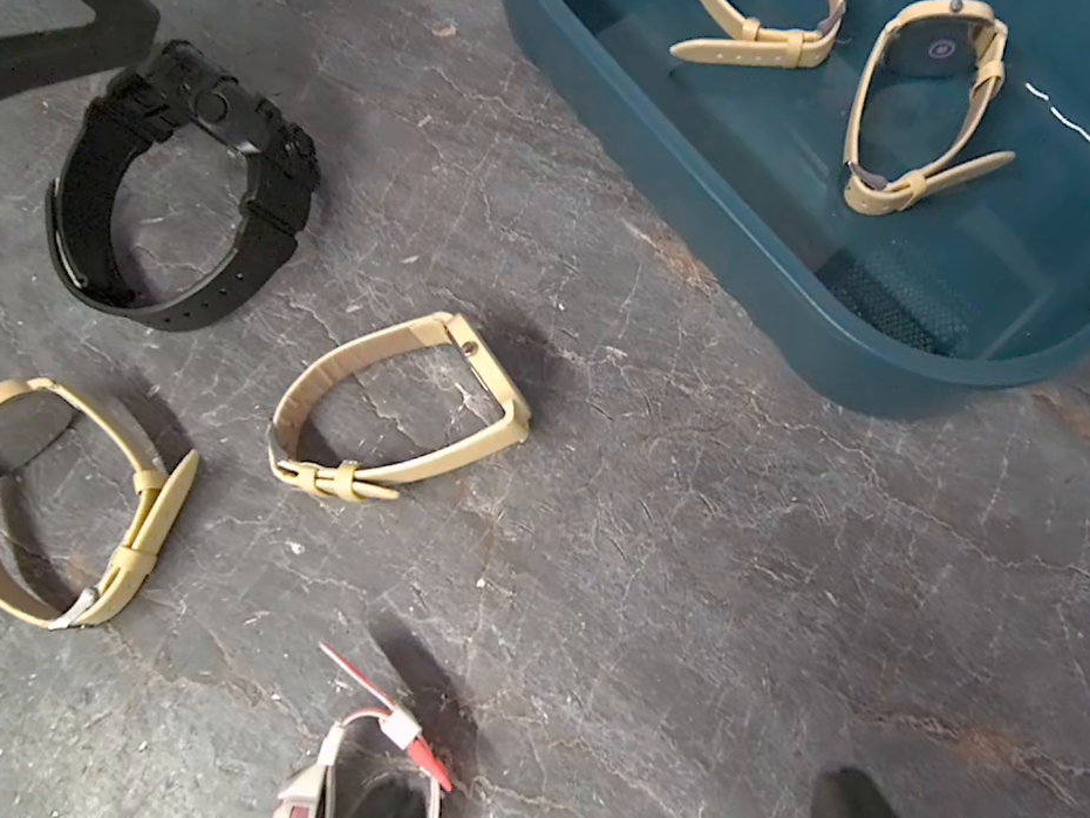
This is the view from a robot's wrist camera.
Is the black watch at x=172, y=94 narrow enough to fit between gripper fingers opened all the way to 30 millimetres?
No.
Keeping the black watch at x=172, y=94 where it is, which way must the beige square-faced watch at x=360, y=484 be moved to reach it, right or left?
left
Quick one: in the image, is the black watch at x=172, y=94 down or up from the beige square-faced watch at x=360, y=484?
up
